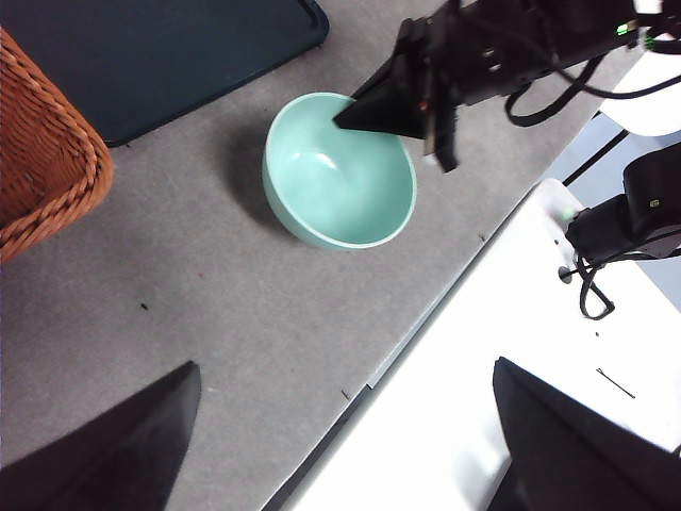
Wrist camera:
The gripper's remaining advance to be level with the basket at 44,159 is 199 mm.
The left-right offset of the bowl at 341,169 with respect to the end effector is 7 mm left.
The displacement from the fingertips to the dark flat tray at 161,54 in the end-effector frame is 152 mm left, 86 mm up and 318 mm forward.
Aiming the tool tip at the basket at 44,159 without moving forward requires 191 mm left and 22 mm up.
